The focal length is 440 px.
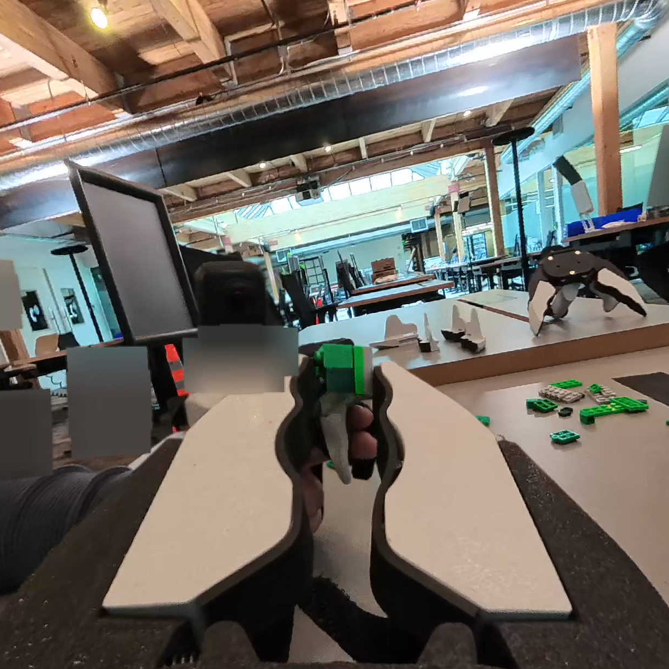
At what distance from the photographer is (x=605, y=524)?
0.753 ft

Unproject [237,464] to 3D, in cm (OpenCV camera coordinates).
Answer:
(-1.9, 2.7, 8.4)

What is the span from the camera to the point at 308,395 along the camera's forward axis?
0.401 feet

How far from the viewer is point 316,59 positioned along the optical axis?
5.083 metres

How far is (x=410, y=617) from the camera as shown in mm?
65

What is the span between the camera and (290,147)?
532.0 cm

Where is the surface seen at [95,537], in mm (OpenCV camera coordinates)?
(-39, 34, 69)

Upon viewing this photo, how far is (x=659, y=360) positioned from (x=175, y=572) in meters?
0.598

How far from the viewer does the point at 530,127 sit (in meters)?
4.257

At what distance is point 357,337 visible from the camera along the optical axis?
3.392 ft

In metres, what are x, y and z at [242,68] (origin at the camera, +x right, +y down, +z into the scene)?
(-0.963, -2.716, 5.122)

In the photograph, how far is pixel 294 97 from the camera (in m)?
4.744

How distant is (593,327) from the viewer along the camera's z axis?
624 mm

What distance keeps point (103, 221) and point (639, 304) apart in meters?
0.845
